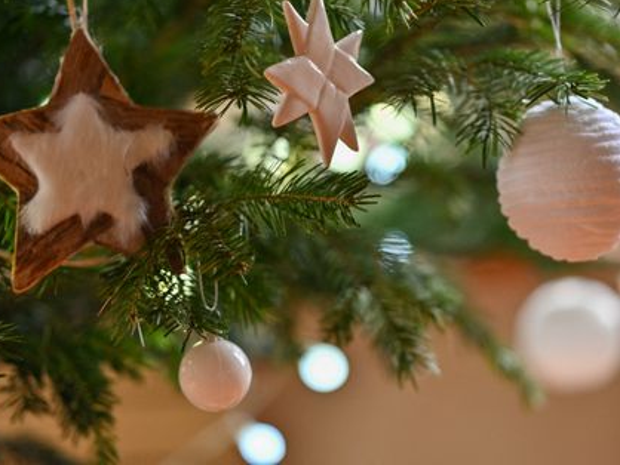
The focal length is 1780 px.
> Could you tell me how far apart the round white ornament @ [574, 181] and pixel [232, 267] really are (centimetres)?
Around 16.9 cm.
> distance camera the wooden star ornament @ [85, 165]
I need it in centimetres.
Around 80.5 cm.
> i need the depth for the white ceramic star ornament @ [319, 77]
I need it in centimetres.
Around 80.0 cm.
> how far is it the wooden star ornament @ [85, 165] to the white ceramic star ornament @ [319, 77]
I need it in centimetres.
Around 11.3 cm.
> how far away is the round white ornament @ [574, 181] from the camera in this shot
I need it in centimetres.
Around 83.6 cm.
> Depth reading at pixel [73, 65] (centimetres)?
Around 80.5 cm.
> From where this photo was taken, how far away is pixel [611, 197] (centimetres)?
Around 83.7 cm.
